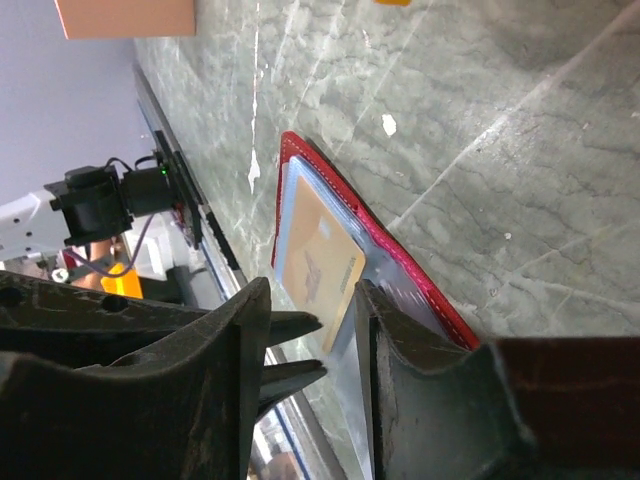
Operator: How far does the spot at (71, 62) lie from the point of view of this shot?
Robot: 63.5 centimeters
Operator: At what distance from the camera does the spot at (515, 333) appear?
Robot: 10.9 centimeters
Operator: Find the distance between the spot at (382, 96) and the spot at (309, 336).
Robot: 16.5 centimeters
Operator: farther from camera: the spot at (328, 54) than the spot at (374, 351)? (Y/N)
Robot: Y
Operator: Does the spot at (315, 53) appear closer to the camera than the spot at (382, 96) in this picture? (Y/N)
Robot: N
Operator: From the camera, how far is the spot at (309, 336)?
Robot: 25.1 centimeters
Operator: dist the spot at (515, 333) to the spot at (374, 351)?
Robot: 4.6 centimeters
Operator: Distance, the spot at (328, 54) to the spot at (71, 62)?
Robot: 67.2 centimeters
